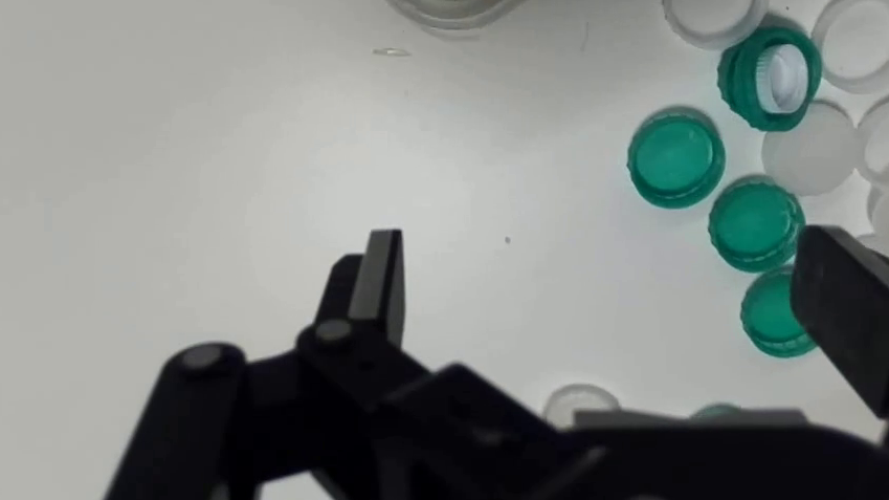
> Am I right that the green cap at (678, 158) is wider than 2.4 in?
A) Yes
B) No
B)
